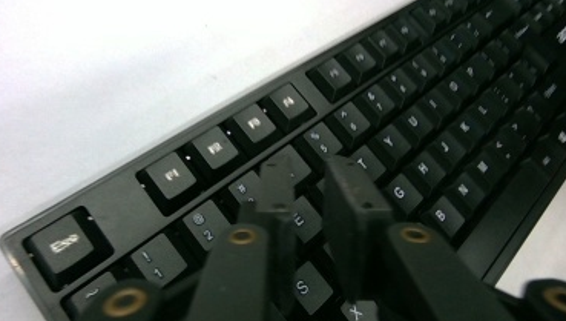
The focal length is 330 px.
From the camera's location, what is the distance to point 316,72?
0.498 feet

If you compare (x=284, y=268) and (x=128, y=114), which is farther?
(x=128, y=114)

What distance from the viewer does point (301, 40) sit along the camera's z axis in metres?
0.189

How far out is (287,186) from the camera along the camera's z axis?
86 mm

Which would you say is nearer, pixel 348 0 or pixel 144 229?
pixel 144 229

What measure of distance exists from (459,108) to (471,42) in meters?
0.050

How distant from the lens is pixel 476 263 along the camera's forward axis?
0.444ft

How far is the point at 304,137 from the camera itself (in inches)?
5.35

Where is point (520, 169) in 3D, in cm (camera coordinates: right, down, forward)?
(11.7, 0.5, 16.4)

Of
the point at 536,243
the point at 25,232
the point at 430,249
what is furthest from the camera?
the point at 536,243

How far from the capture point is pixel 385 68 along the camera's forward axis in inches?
6.67

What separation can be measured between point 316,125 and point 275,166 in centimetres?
4.9

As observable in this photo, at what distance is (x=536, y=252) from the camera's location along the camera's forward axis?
0.169m

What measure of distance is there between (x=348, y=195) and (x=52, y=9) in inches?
6.60

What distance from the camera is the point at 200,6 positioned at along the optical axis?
0.180 m

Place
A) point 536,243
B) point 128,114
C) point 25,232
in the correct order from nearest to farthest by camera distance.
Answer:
point 25,232 → point 128,114 → point 536,243

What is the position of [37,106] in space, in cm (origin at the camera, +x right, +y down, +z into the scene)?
(-10.2, -2.2, 13.6)

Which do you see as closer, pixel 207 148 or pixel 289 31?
pixel 207 148

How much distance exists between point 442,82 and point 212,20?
0.125 meters

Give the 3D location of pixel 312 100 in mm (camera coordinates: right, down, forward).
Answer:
(13, -27, 149)

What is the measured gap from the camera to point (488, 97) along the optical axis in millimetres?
177

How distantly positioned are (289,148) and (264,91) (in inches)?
1.15

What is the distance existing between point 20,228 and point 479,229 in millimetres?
171
